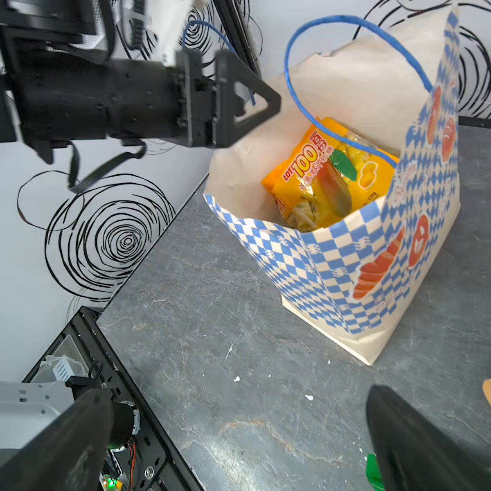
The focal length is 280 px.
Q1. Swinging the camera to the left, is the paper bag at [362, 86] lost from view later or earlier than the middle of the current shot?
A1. earlier

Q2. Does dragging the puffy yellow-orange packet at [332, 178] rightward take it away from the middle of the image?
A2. yes

